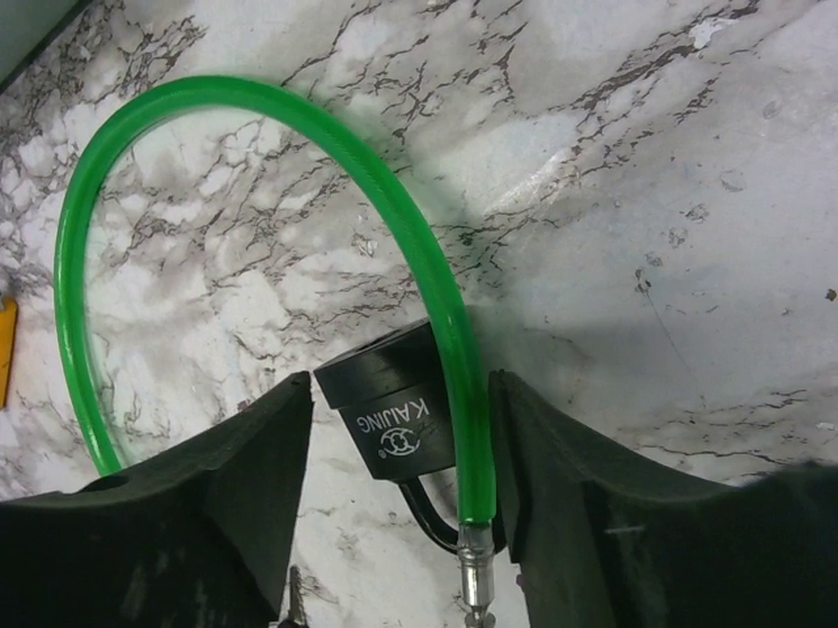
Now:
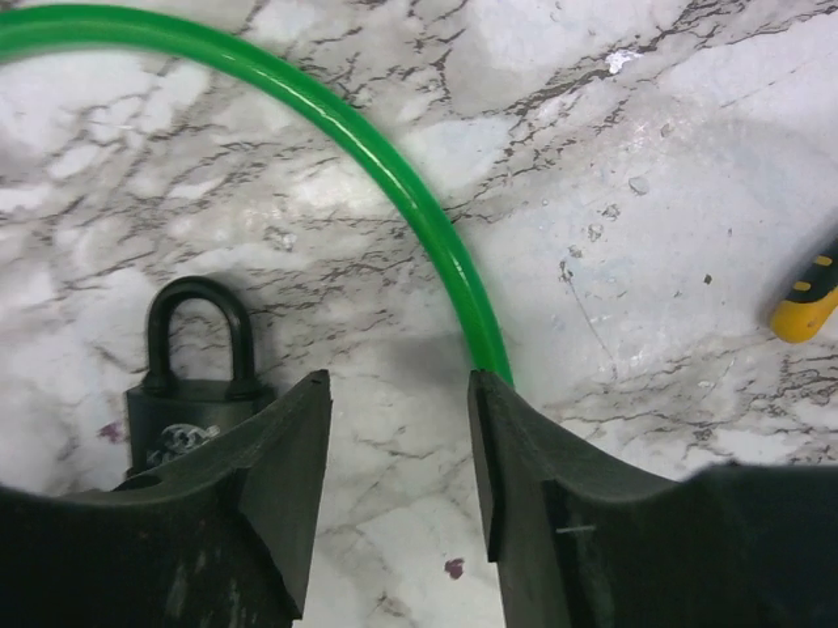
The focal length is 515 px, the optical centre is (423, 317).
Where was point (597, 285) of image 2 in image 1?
[681, 298]
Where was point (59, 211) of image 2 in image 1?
[207, 222]
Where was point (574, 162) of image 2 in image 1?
[651, 157]
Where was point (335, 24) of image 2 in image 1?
[406, 36]
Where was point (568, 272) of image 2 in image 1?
[646, 282]
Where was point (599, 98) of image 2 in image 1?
[681, 80]
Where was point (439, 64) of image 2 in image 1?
[502, 63]
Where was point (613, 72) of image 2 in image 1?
[699, 47]
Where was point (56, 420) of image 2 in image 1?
[210, 392]
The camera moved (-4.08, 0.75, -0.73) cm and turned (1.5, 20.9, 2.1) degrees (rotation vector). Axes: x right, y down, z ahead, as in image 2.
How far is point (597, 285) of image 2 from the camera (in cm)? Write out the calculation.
Same point in image 1: (681, 298)
Lens distortion: small
Without the rotation = (681, 298) rotated by (-1.5, -20.9, -2.1) degrees = (474, 308)
Parallax in x = 474 - 597 = -123 px
Pixels from centre = 474 - 423 = 51 px
Depth = (focal length * move right - pixels from centre * move ahead) / parallax = (515 * (-4.08) - 51 * (-0.73)) / (-123) = (-2101.2 - (-37.23)) / (-123) = -2063.97 / (-123) = 16.8 cm
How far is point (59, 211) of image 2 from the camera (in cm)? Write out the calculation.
Same point in image 1: (207, 222)
Lens distortion: small
Without the rotation = (207, 222) rotated by (-1.5, -20.9, -2.1) degrees = (-71, 226)
Parallax in x = -71 - 59 = -130 px
Pixels from centre = -71 - 423 = -494 px
Depth = (focal length * move right - pixels from centre * move ahead) / parallax = (515 * (-4.08) - (-494) * (-0.73)) / (-130) = (-2101.2 - 360.62) / (-130) = -2461.82 / (-130) = 18.9 cm
